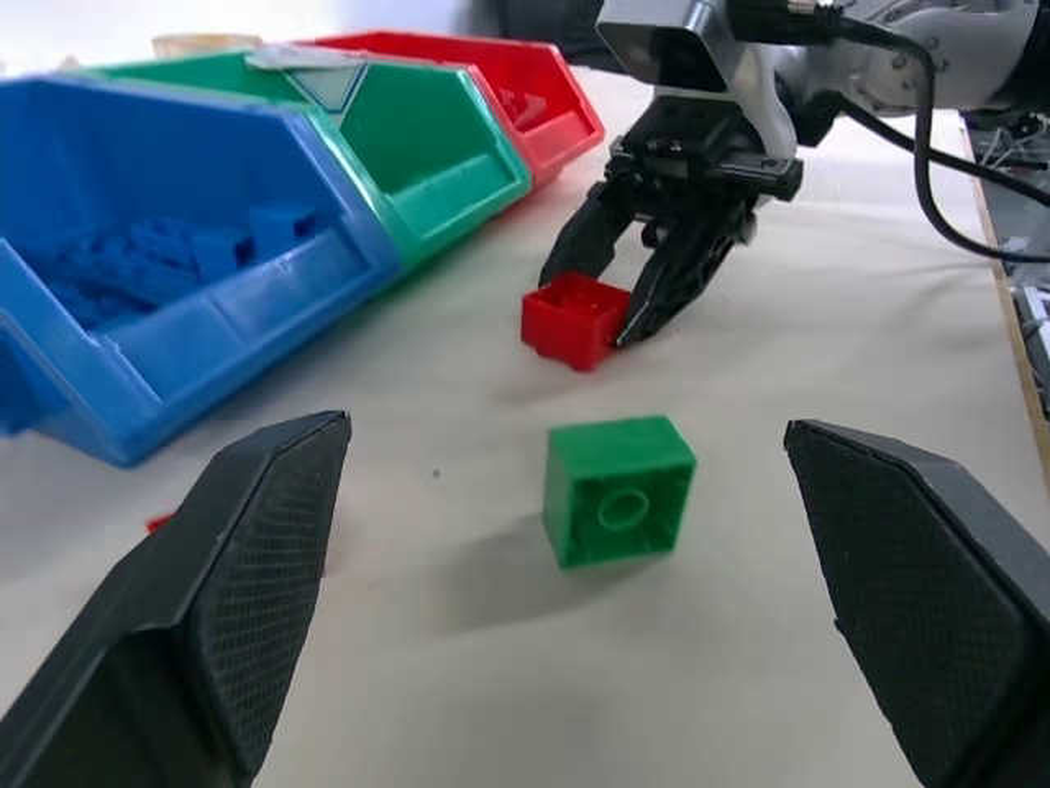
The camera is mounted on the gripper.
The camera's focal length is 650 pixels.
- How wide is the red block seen at (575, 316) from the gripper's point of view, in cm?
= 3.6
- How wide is the green block seen at (617, 475) from the gripper's point of view, in cm?
= 3.6
- Which is the more distant of the red block seen at (575, 316) and the blue block seen at (140, 329)?
= red block
